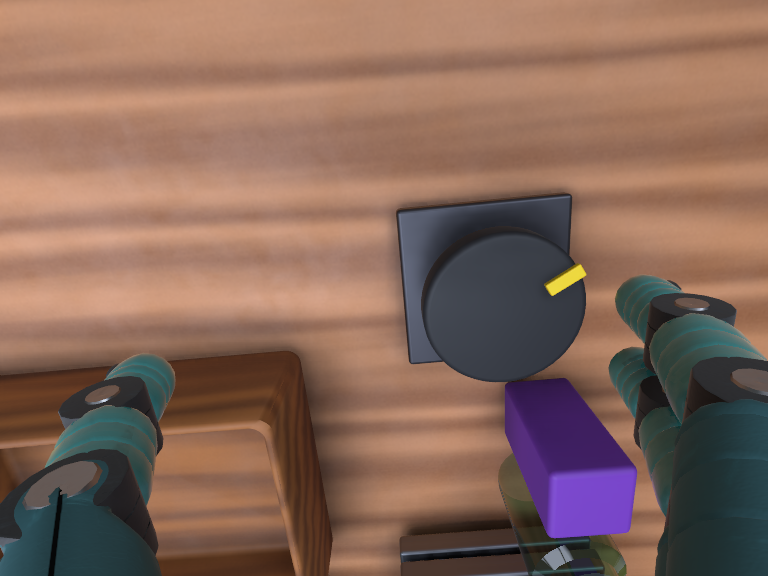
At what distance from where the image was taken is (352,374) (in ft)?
1.079

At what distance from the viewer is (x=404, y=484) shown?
0.365 m

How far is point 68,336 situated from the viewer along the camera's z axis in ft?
1.044

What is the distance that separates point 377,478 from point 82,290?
0.902 feet

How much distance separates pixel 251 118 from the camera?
26.8 cm

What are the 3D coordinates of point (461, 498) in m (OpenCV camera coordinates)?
(0.068, 0.185, 0.370)

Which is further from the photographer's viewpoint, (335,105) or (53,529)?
(335,105)

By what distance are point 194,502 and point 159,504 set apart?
31mm

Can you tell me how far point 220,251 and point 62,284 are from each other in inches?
4.74

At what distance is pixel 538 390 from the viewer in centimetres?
31.4

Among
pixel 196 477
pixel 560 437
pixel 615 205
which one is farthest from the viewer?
pixel 196 477

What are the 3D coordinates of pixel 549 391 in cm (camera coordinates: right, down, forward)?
(12.3, 7.7, 31.2)

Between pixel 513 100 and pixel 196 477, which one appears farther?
pixel 196 477

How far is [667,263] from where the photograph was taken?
300 mm

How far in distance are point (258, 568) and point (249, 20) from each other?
417 millimetres

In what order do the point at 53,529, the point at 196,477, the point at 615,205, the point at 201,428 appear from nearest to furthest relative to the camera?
the point at 53,529
the point at 201,428
the point at 615,205
the point at 196,477

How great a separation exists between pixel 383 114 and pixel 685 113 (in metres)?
0.192

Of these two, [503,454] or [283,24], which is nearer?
[283,24]

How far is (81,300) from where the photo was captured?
1.013 feet

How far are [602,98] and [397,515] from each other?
364mm

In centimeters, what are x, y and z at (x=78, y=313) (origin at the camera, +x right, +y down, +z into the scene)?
(-22.7, 1.9, 31.2)

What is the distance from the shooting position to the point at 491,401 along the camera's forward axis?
13.27 inches

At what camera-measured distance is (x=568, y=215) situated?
276mm
